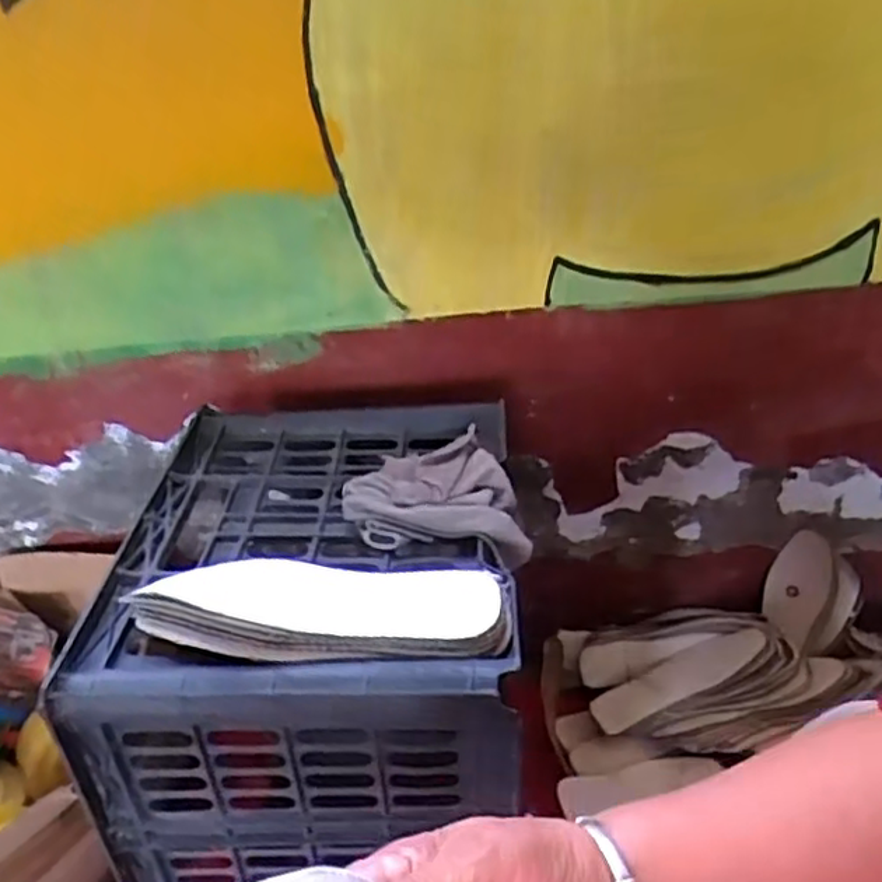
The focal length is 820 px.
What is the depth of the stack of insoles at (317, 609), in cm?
49.9
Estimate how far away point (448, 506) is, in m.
0.594
